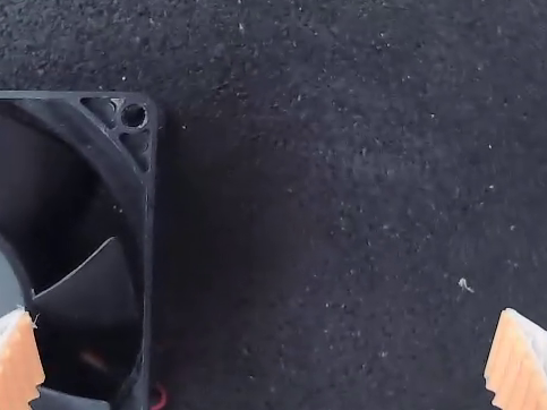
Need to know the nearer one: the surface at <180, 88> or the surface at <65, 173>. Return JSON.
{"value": "surface at <65, 173>"}
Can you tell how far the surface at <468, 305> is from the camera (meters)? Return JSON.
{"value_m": 0.163}
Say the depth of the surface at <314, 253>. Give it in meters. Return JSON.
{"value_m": 0.156}
